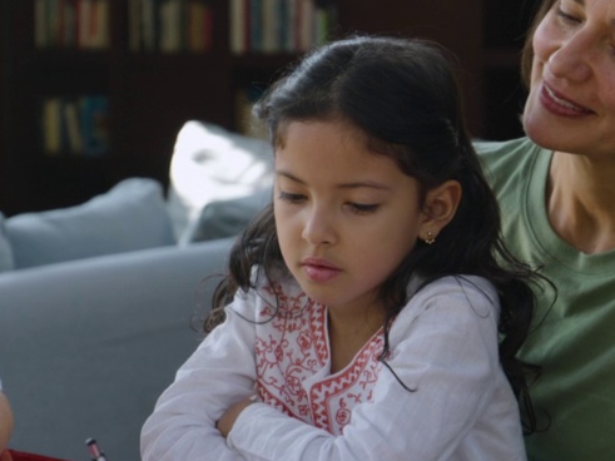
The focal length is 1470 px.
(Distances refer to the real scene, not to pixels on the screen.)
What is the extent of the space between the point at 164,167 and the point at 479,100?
1.58m

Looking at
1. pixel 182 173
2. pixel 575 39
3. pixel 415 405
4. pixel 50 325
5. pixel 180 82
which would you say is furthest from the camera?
pixel 180 82

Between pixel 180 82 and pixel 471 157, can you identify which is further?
pixel 180 82

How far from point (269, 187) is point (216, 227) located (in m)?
0.54

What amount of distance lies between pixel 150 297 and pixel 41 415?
1.20 feet

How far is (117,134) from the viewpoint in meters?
6.67

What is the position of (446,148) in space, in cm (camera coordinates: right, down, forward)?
(15, -9, 158)

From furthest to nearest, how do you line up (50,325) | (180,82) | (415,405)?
(180,82), (50,325), (415,405)

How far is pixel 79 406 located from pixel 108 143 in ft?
12.6

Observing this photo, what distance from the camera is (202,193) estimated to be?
171 inches

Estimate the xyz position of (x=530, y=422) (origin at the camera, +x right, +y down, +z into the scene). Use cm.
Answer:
(26, 22, 172)

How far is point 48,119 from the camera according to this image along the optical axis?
6.90m

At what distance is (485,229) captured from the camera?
160cm

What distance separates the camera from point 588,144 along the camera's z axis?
5.54 ft

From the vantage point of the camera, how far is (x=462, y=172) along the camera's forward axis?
64.0 inches

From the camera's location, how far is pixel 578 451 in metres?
1.70

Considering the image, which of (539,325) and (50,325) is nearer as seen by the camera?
(539,325)

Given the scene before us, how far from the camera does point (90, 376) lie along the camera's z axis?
306cm

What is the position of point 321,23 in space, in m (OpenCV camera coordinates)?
(0.06, -0.87, 6.16)

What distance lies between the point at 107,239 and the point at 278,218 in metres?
1.89

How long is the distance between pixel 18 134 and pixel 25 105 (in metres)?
0.14

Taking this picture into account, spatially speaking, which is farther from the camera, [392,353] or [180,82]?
[180,82]

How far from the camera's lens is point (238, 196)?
3767 millimetres
